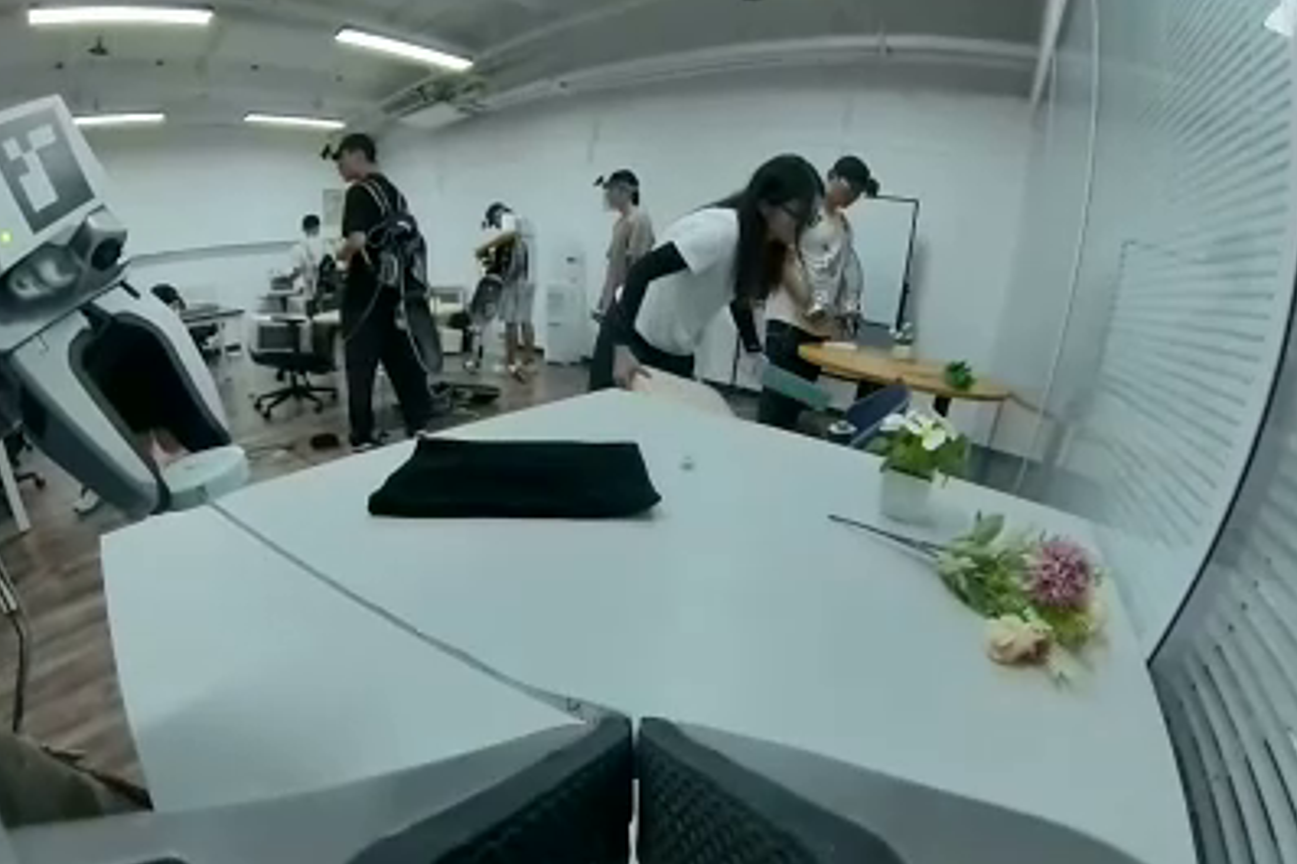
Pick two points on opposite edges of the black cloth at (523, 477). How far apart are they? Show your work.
True span ≈ 34.3 cm
Edge pixels: (393, 475), (650, 480)
Apparent span = √((650 − 393)² + (480 − 475)²) = 257 px
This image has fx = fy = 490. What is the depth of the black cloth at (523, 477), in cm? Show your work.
Distance = focal length × true span ÷ apparent span = 490 × 34.3 ÷ 257 = 65.4 cm
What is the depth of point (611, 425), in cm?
91.6
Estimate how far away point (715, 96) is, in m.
3.446
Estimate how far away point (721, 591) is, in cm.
45.6
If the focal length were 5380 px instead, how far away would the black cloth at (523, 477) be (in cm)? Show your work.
Distance = focal length × true span ÷ apparent span = 5380 × 34.3 ÷ 257 = 718.0 cm
